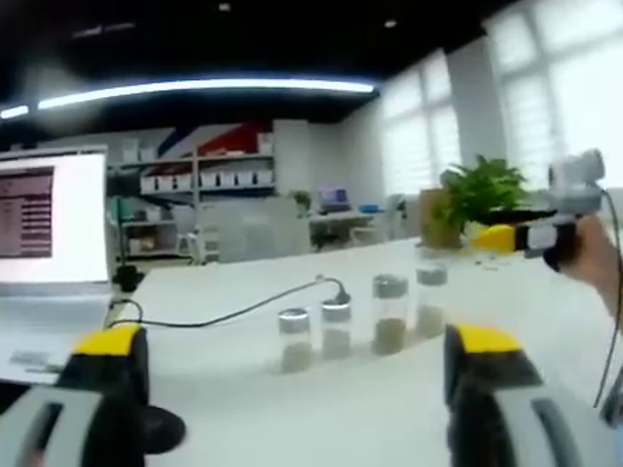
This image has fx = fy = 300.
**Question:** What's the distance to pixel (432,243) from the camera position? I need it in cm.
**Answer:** The camera is 118.5 centimetres from pixel (432,243).

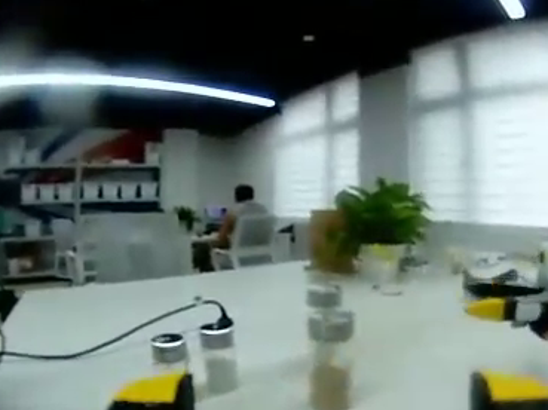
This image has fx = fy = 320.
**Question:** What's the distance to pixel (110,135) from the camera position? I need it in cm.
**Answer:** The camera is 466.1 centimetres from pixel (110,135).

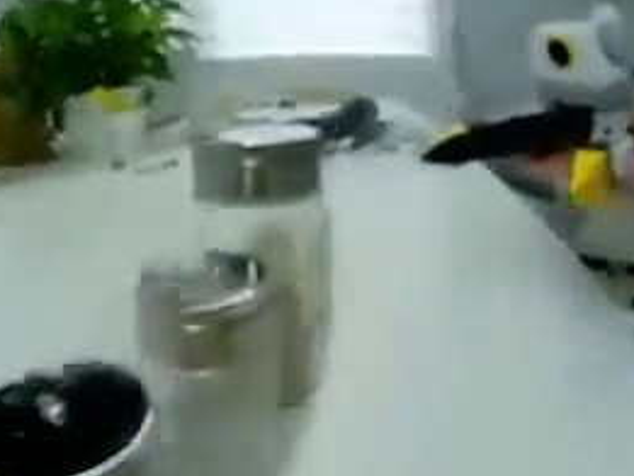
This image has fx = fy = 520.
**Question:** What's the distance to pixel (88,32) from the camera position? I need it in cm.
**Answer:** The camera is 80.3 centimetres from pixel (88,32).

